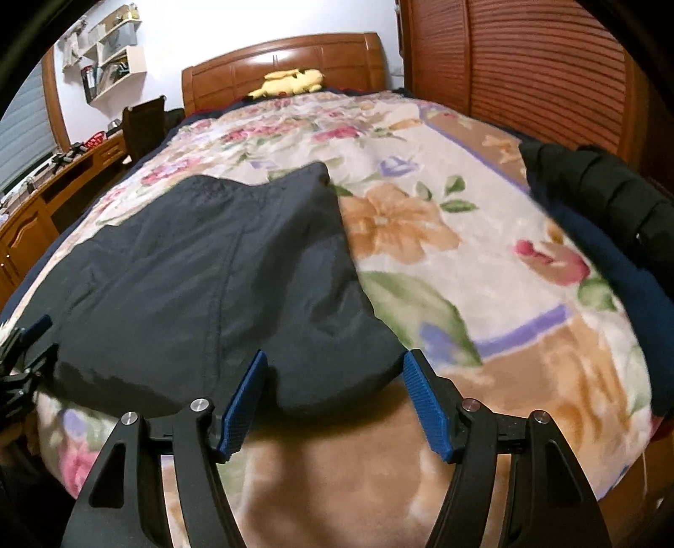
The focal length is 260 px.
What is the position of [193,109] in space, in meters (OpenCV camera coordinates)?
(-0.994, -1.202, 1.384)

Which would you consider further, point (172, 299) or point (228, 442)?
point (172, 299)

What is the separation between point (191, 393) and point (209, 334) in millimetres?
35

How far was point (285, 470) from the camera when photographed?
101 millimetres

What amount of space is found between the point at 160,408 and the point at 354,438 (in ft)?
0.34

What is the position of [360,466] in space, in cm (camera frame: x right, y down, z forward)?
(1.2, 8.6, 10.0)

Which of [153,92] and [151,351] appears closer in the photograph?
[151,351]

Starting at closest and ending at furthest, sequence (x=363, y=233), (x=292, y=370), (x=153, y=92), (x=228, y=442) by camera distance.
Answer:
(x=228, y=442)
(x=292, y=370)
(x=363, y=233)
(x=153, y=92)

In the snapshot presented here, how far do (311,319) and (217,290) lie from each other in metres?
0.07

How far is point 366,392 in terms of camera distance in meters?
0.11

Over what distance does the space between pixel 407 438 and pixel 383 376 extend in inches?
1.41

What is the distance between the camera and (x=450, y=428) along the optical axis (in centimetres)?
6.4

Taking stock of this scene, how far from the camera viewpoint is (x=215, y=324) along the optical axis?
0.451 feet

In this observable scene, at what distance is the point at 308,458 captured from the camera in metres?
0.10

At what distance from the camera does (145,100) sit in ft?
4.17

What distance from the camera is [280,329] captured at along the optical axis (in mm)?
136

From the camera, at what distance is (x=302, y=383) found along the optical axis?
0.367 feet
